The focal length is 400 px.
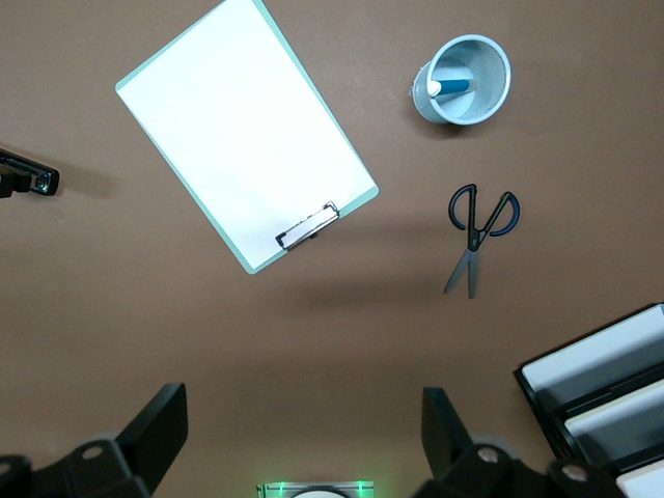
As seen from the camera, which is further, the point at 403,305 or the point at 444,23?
the point at 403,305

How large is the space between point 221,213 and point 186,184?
0.06 metres

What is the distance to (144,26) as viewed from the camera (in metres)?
0.51

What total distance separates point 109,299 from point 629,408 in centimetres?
71.9

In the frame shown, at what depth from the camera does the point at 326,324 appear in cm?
59.9

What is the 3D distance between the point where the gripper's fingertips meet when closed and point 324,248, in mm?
413

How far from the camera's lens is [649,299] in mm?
580

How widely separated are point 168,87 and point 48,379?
1.613 feet

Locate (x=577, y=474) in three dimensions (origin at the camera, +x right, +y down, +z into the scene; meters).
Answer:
(0.057, 0.053, 0.094)

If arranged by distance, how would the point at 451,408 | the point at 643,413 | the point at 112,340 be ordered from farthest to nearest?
the point at 112,340 → the point at 643,413 → the point at 451,408

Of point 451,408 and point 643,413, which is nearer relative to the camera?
point 451,408

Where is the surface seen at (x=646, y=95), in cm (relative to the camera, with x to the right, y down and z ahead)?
(40.5, -20.1, 51.6)

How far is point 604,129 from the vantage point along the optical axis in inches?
20.74

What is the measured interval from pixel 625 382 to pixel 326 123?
0.52m

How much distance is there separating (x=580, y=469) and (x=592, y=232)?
1.840 feet

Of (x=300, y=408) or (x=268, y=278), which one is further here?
(x=300, y=408)

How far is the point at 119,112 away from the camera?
0.53m

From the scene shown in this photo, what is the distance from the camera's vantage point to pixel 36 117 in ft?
1.76

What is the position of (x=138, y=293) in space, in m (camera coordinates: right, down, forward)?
(-0.291, 0.063, 0.593)

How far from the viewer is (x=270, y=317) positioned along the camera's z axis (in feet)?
1.96

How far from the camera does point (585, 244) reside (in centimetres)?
56.3

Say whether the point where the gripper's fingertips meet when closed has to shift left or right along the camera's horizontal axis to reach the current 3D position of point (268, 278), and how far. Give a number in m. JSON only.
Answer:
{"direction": "left", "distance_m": 0.086}

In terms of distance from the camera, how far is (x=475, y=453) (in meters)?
0.10

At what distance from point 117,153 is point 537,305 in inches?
24.95

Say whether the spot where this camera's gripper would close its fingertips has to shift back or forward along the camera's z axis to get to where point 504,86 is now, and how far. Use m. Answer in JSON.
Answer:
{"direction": "forward", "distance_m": 0.269}

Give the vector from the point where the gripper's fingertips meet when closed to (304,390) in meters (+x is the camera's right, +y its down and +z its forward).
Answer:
(-0.036, 0.159, 0.462)

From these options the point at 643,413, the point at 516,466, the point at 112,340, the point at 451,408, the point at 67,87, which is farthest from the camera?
the point at 112,340
